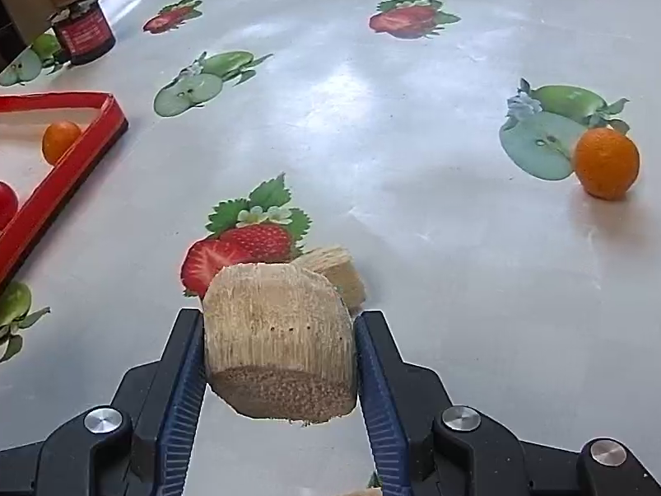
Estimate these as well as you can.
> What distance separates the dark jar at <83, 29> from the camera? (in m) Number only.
0.487
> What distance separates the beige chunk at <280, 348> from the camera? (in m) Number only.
0.100
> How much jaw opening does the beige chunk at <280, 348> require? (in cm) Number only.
3.2
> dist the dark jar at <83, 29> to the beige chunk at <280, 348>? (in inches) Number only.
19.0
